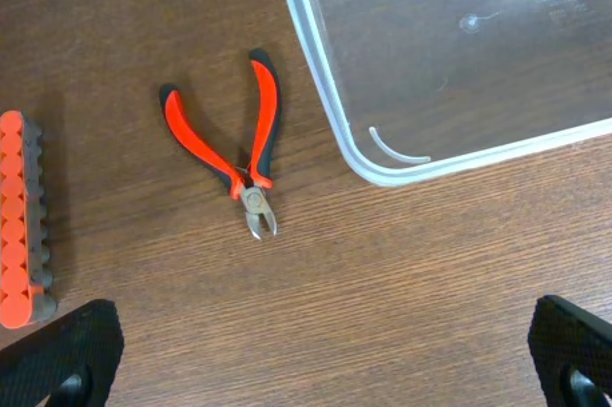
the orange bit holder seen at (26,302) lateral displacement from the jaws: left by 0.159m
sideways alignment to the container seen at (507,42): right by 0.106m
wrist cam up-down from the gripper's centerline to the container seen at (507,42): up by 0.027m
the orange bit holder seen at (26,302) distance from viewpoint: 0.227m
